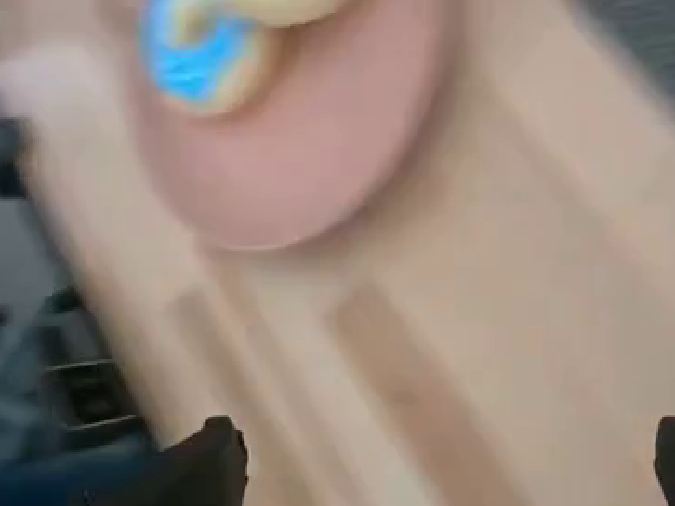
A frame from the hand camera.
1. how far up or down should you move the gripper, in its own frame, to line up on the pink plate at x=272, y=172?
0.027 metres up.
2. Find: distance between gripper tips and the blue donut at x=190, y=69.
0.265 metres.
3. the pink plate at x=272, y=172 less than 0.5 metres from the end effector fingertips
Yes.
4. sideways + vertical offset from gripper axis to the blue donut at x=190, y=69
0.112 metres left, 0.076 metres up.
